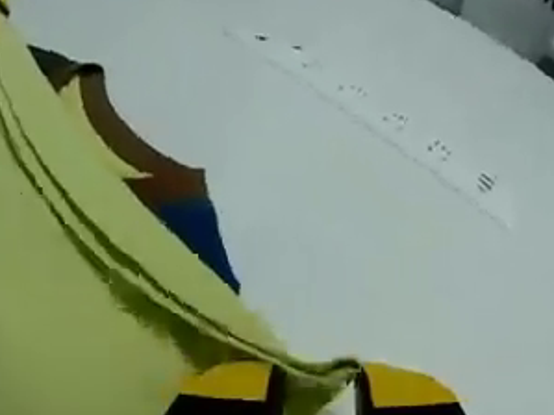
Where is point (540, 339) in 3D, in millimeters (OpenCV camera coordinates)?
(153, 82, 183)

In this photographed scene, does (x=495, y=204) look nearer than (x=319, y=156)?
No

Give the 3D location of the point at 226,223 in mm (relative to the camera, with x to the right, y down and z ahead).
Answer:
(-20, 6, 158)

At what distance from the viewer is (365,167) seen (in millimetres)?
210

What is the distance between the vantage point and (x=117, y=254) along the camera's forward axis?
0.419 ft

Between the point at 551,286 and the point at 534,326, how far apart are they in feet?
0.16

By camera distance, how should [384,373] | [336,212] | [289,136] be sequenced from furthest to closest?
1. [289,136]
2. [336,212]
3. [384,373]

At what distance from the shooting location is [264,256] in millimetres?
155

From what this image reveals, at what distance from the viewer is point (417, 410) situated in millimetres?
77

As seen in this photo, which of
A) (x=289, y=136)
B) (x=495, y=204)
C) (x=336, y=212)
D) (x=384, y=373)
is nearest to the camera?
(x=384, y=373)

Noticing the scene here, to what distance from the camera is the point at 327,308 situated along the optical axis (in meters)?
0.15

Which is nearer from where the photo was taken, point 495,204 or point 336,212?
point 336,212

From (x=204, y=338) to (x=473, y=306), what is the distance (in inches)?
5.43

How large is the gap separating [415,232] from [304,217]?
0.06 meters

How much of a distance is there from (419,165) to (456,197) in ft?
0.10

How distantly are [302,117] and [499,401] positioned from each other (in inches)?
7.34

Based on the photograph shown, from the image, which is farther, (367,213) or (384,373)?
(367,213)

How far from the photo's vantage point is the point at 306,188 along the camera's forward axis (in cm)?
18.6

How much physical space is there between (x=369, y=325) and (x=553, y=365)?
13.3 cm

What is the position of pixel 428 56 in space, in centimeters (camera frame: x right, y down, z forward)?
(15.8, -15.7, 36.4)

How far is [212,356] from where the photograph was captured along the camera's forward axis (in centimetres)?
11.9

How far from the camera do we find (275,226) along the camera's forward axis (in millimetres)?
166

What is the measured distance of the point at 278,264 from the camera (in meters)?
0.16
